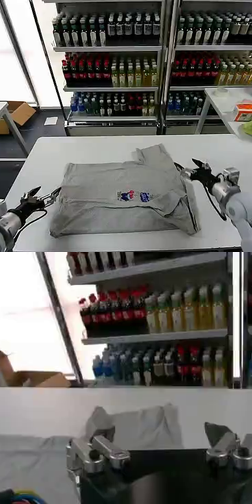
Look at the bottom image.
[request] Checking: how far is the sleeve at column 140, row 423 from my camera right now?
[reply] About 0.43 m
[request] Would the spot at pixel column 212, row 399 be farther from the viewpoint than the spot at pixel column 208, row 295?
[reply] No
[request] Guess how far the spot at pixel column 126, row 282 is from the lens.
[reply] About 1.54 m
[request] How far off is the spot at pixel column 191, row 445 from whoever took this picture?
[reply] About 0.35 m
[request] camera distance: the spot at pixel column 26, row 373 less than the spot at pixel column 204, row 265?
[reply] No
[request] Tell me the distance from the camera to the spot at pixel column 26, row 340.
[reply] About 2.64 m
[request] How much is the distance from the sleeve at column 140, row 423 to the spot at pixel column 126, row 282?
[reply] About 1.32 m
